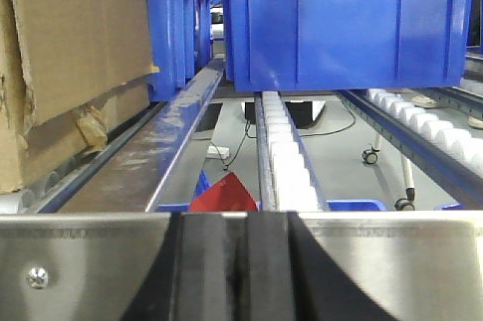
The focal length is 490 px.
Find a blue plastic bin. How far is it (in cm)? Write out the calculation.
Pixel: (371, 23)
Edges: (225, 28), (469, 21)
Size in pixels = sqrt((469 - 225)**2 + (28 - 21)**2) = 244 px
Real size ~ 32.8 cm
Depth = focal length * real size / size in pixels = 490 * 32.8 / 244 = 65.9 cm
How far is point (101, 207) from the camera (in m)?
0.258
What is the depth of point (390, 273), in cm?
20.1
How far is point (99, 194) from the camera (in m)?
0.278
